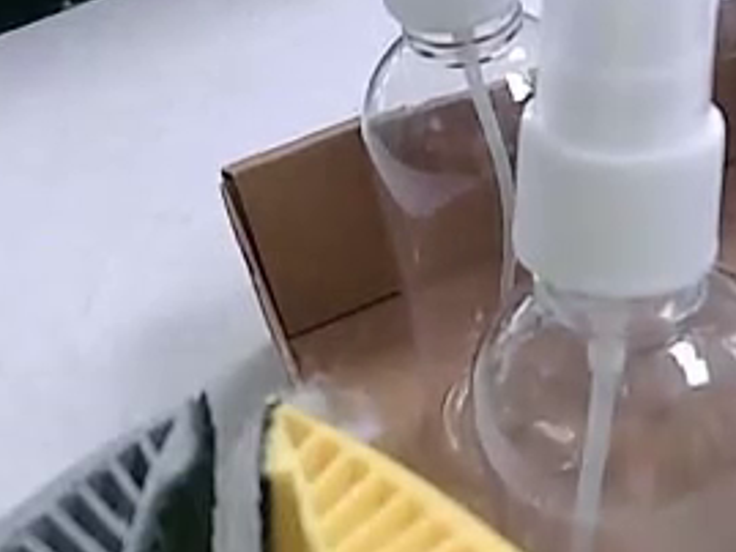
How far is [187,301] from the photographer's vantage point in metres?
0.29

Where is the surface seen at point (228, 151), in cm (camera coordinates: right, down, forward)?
(-3.6, -3.2, 32.0)

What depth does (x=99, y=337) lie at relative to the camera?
0.28m

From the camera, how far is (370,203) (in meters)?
0.25

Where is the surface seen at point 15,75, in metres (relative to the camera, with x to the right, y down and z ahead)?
(-0.104, -0.059, 0.356)

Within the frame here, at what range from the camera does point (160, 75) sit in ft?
1.13

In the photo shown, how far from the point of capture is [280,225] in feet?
0.82

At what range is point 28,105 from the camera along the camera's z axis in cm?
34.5

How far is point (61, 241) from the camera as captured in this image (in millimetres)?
306

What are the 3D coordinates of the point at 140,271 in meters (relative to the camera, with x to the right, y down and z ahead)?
(-0.055, -0.001, 0.297)

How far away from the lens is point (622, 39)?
0.12 metres

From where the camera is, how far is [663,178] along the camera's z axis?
5.09 inches
